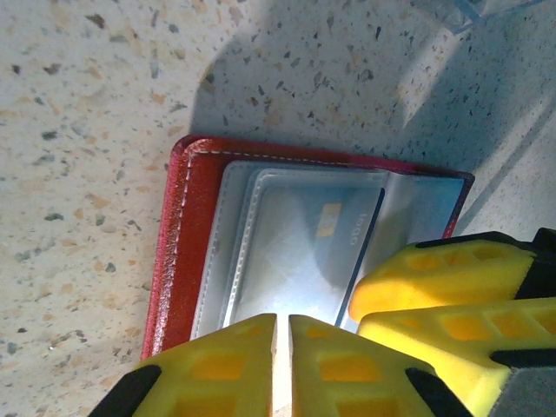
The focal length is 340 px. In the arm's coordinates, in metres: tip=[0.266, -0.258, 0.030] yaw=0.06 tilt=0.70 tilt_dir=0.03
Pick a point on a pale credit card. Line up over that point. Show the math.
Pale credit card: pixel (295, 252)
Where the gripper would land: (251, 303)
Offset right in the image: about 0.017 m
Offset up in the image: about 0.011 m
Image right, in the arm's axes = (cos(yaw), sin(yaw)) = (cos(0.06), sin(0.06)) = (0.998, 0.060)
Image up, in the arm's axes = (-sin(yaw), cos(yaw)) = (-0.060, 0.998)
Move = offset right * image right + offset up * image up = 0.017 * (0.998, 0.060) + 0.011 * (-0.060, 0.998) = (0.016, 0.012) m
Target = tip + move = (0.266, -0.258) + (0.016, 0.012) = (0.282, -0.246) m
Length of the move = sqrt(0.016^2 + 0.012^2) = 0.02000 m
Lined up already (within 0.02 m)? 0.02000 >= 0.02, so no
